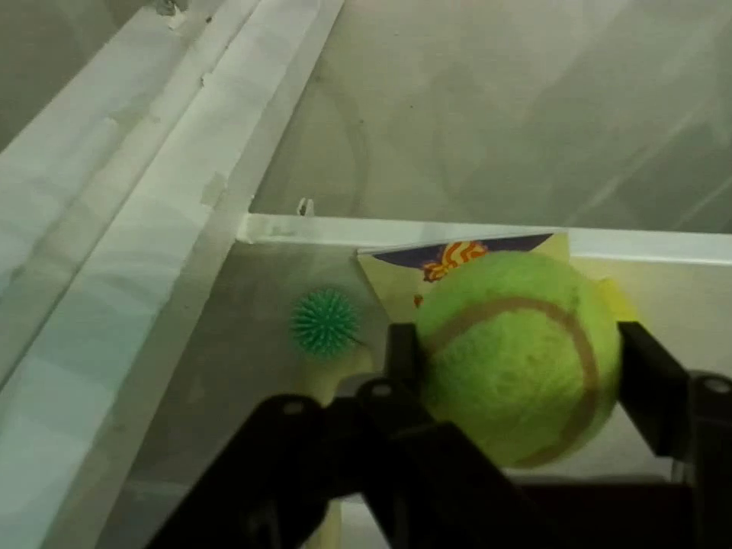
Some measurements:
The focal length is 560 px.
(1) Taking 30 cm as the threshold, is the yellow-green tennis ball @ 518,358 beyond it from the camera?
(A) Yes
(B) No
Solution: B
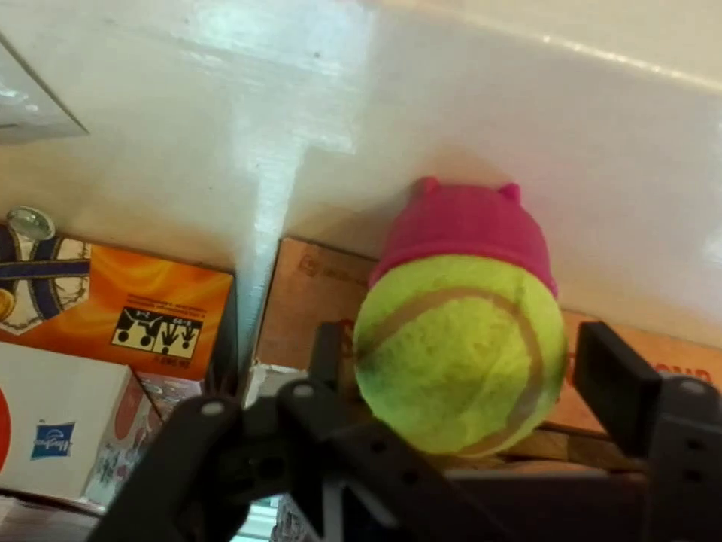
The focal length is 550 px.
(2) Taking 7 cm as the threshold, is the pink cup @ 471,221 beyond it from the camera?
(A) No
(B) Yes
Solution: B
